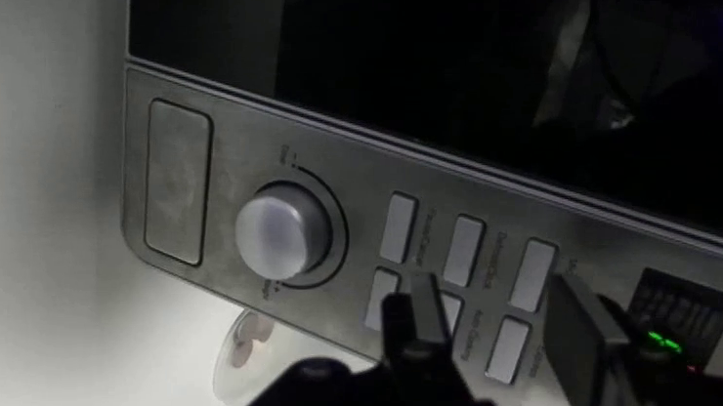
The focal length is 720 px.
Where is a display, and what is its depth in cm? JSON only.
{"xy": [683, 315], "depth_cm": 19.1}
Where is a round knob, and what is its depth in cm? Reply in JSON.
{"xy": [283, 230], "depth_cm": 22.9}
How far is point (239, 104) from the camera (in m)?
0.233
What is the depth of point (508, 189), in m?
0.202
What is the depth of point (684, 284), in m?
0.189
